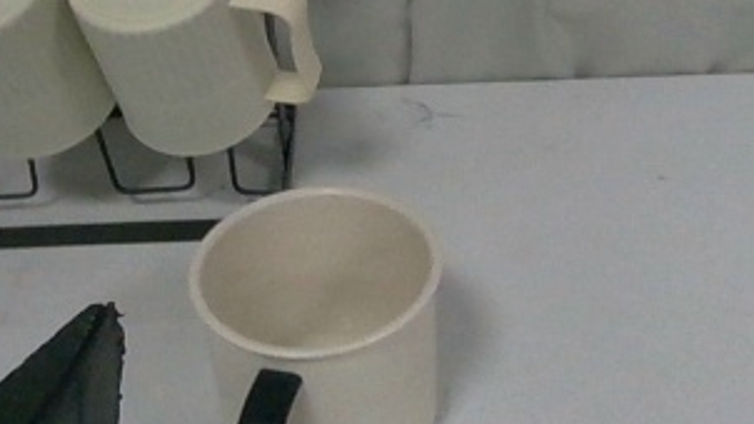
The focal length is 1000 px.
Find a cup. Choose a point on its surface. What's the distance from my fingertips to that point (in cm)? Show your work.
Where the fingertips would meet: pixel (483, 310), depth ≈ 10.0 cm
Cup: pixel (313, 285), depth ≈ 43.2 cm
Forward = object depth - fingertip depth = 43.2 - 10.0 = 33.2 cm
Right of the fingertips ≈ -4.8 cm
Down from the fingertips ≈ 6.4 cm
Distance = √(forward² + right² + down²) = √(33.2² + (-4.8)² + 6.4²) = 34.2 cm
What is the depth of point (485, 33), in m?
0.610
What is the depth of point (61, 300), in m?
0.479
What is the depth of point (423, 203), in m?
0.536
